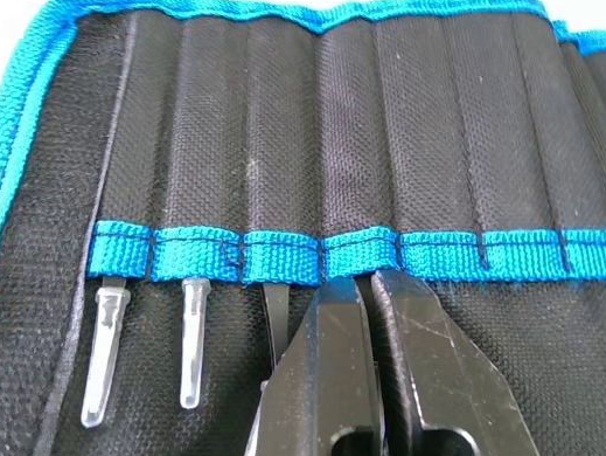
From where the picture was taken, the spot at pixel <260, 205> is about 11 cm away.
The distance from the camera to the spot at pixel <44, 433> is 8 cm.
From the lens, the spot at pixel <415, 316> is about 7 cm away.
The real-world distance between the spot at pixel <36, 69> and the spot at pixel <388, 64> is approximately 9 cm.
The Euclidean distance from the spot at pixel <483, 90> to the spot at pixel <44, 433> measures 12 cm.
The depth at the spot at pixel <36, 69> is 12 cm.
The spot at pixel <483, 90> sits 12 cm from the camera.
